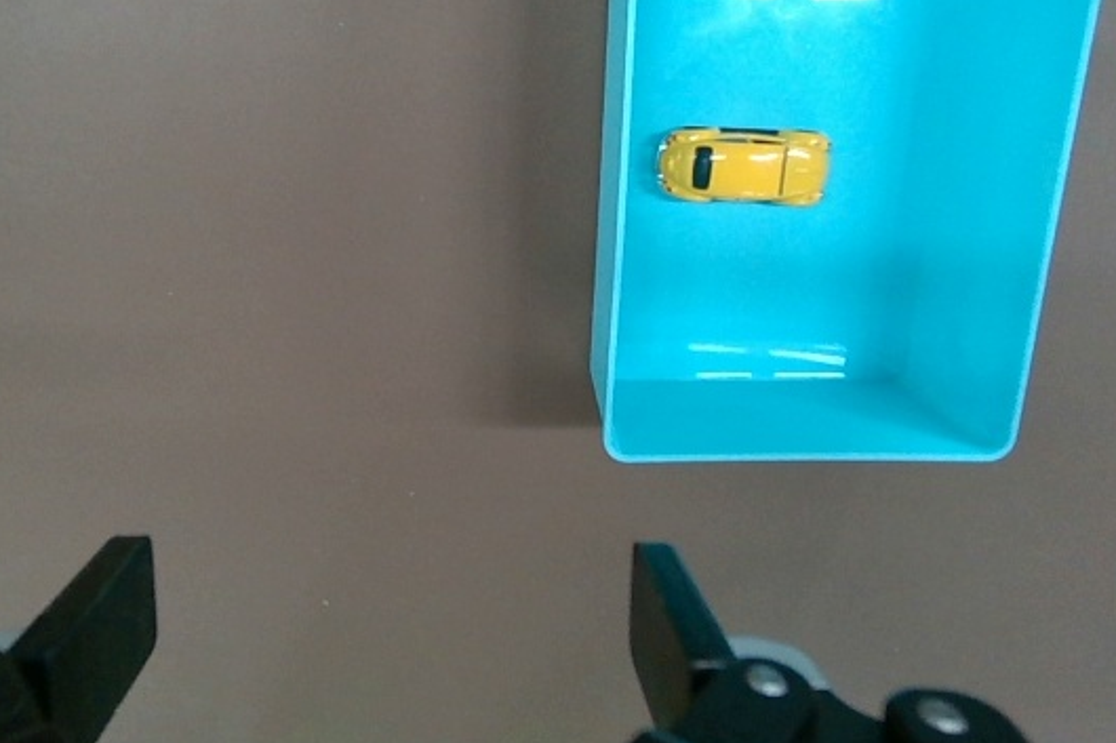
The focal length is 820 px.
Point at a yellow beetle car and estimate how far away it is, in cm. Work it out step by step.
Position in the image: (708, 165)
Edges: (657, 162), (828, 169)
Size in the image = sqrt((828 - 657)^2 + (169 - 162)^2) = 171 px
Physical size: about 10.4 cm
Depth = focal length * physical size / size in the image = 820 * 10.4 / 171 = 49.9 cm
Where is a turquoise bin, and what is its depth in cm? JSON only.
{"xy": [900, 9], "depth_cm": 50.6}
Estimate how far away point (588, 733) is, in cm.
63.0
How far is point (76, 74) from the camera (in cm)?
50.8
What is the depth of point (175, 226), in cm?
53.2
